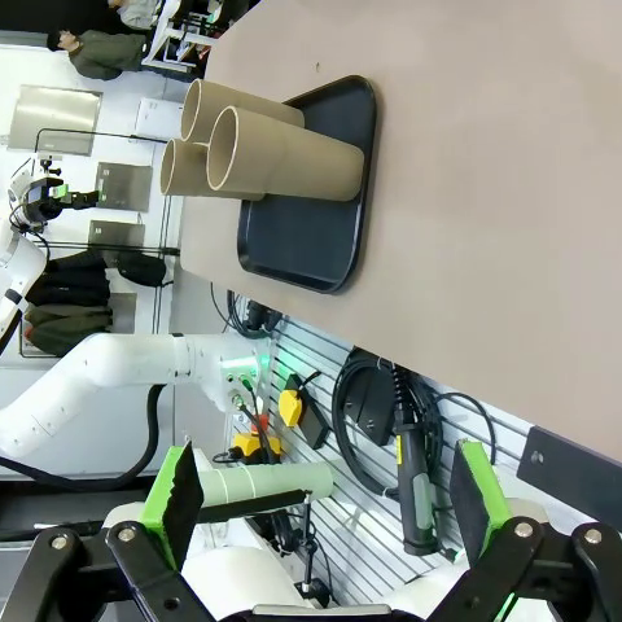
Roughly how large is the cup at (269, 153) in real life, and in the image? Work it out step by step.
Physical span ≈ 17.0 cm
Endpoints: (208, 147), (363, 164)
Span in pixels = √((363 - 208)² + (164 - 147)²) = 156 px
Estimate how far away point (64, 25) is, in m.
3.282
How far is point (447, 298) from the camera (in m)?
0.402
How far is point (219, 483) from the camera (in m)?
0.690
